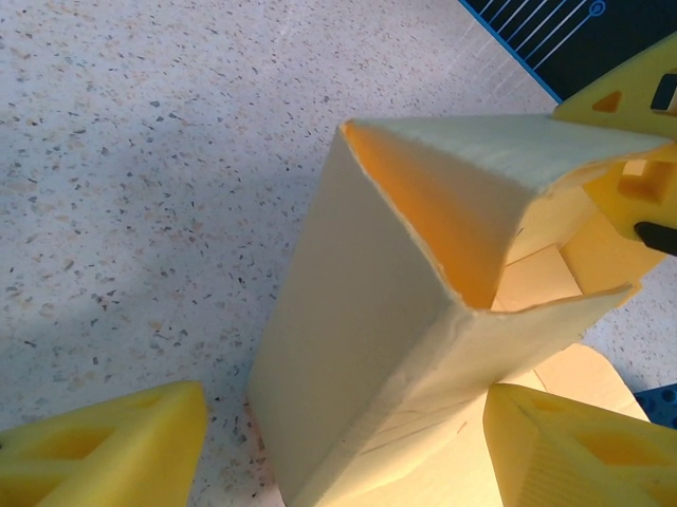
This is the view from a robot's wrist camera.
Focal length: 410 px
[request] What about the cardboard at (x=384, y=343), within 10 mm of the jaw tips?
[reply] No.
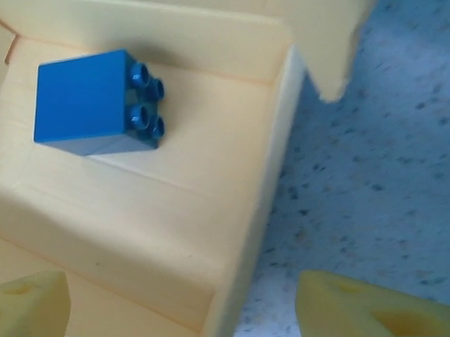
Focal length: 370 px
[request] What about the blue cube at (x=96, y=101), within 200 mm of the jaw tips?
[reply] Yes.
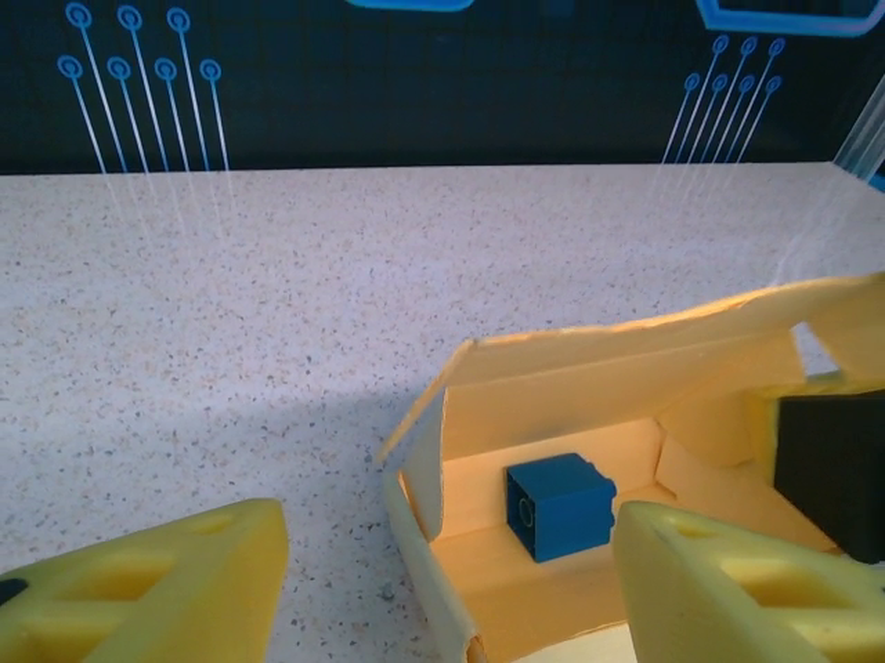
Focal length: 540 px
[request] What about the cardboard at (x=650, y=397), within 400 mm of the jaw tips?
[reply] Yes.
